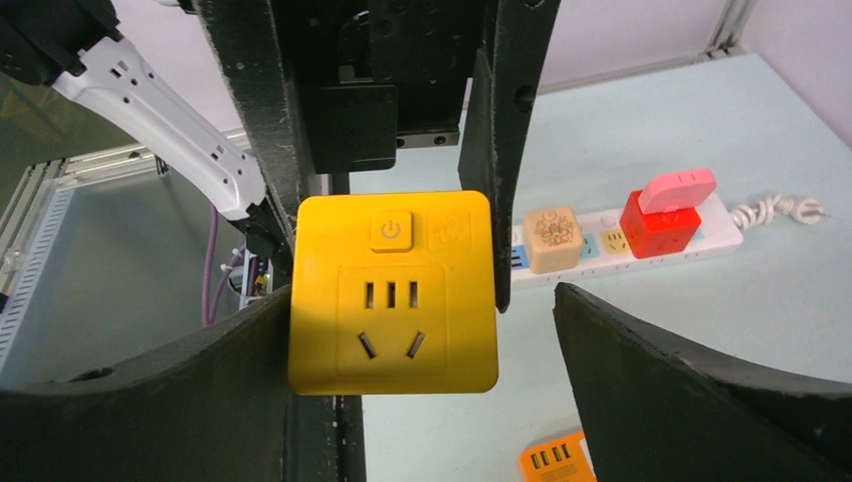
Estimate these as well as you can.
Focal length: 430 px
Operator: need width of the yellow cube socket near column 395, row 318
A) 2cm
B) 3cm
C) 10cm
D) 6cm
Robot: D
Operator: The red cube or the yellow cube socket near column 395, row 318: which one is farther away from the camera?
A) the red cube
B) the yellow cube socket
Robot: A
